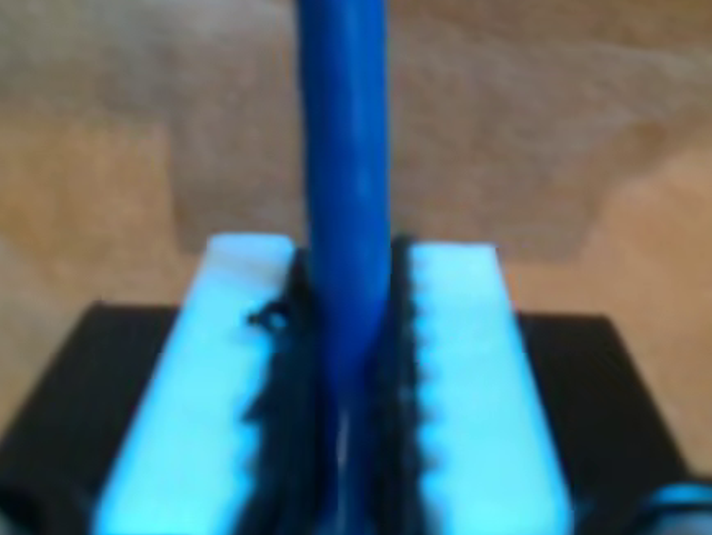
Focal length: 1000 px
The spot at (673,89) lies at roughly 0.09 meters from the camera.
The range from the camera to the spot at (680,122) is 0.09 meters.
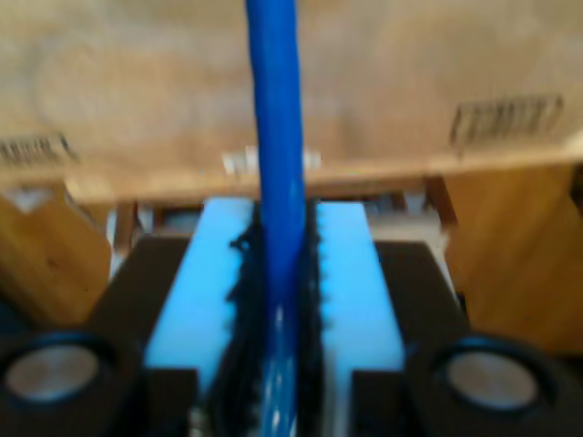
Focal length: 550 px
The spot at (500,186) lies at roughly 1.94 meters from the camera.
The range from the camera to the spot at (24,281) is 2.02 meters.
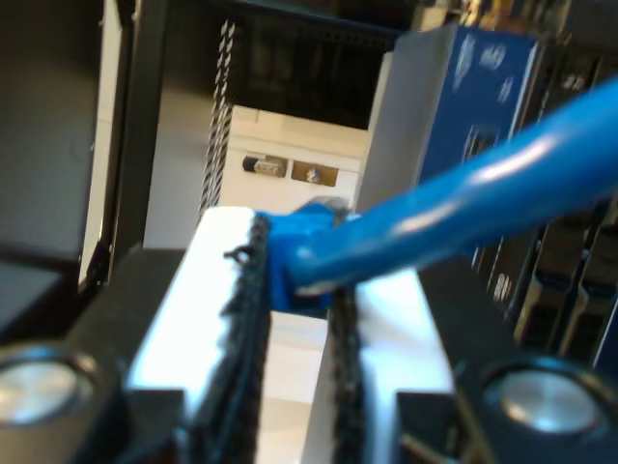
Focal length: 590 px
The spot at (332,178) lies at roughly 4.14 meters from the camera.
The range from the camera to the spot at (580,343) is 0.37 meters.
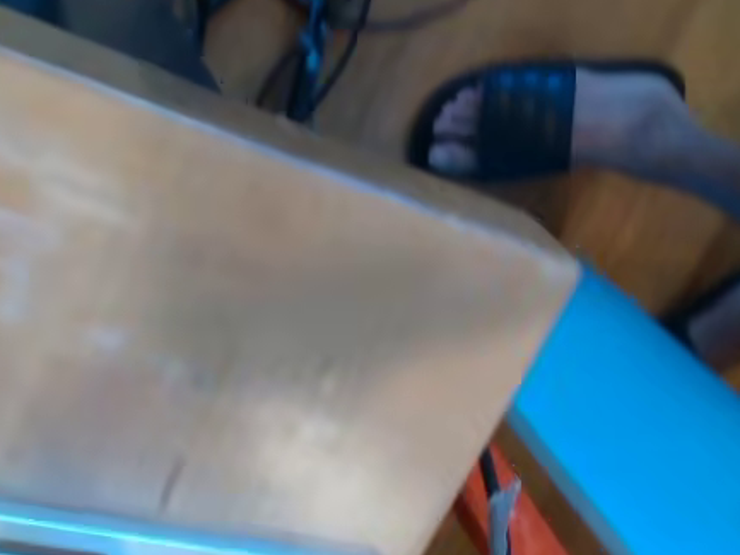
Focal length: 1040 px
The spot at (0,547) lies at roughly 0.27 meters from the camera.
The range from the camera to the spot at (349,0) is 1.05 meters.
